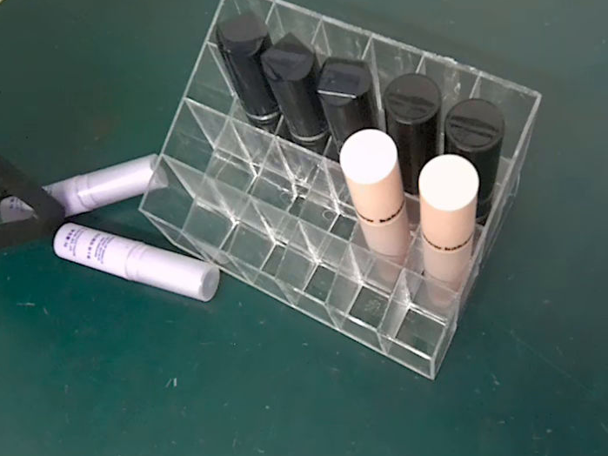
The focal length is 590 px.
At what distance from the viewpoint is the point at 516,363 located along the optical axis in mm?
250

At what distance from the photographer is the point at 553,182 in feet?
0.925

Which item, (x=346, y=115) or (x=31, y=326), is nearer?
(x=346, y=115)

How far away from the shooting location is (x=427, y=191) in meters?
0.186

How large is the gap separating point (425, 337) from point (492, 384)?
35 mm

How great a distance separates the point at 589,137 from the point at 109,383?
0.856ft

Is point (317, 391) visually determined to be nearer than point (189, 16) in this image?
Yes

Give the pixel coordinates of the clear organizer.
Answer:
(304,272)

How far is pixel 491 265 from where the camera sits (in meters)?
0.270

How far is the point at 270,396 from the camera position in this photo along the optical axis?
0.265 m

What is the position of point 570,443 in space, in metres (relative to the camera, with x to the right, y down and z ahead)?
(0.111, 0.083, 0.232)

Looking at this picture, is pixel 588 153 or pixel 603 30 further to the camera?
pixel 603 30

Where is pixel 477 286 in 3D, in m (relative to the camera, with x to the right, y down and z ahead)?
(0.082, 0.026, 0.267)

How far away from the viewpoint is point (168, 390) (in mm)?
275

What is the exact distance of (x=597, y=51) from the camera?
1.015 feet

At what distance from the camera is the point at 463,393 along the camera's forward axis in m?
0.249

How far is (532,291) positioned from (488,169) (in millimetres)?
83

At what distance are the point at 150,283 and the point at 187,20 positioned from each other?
16.6 centimetres
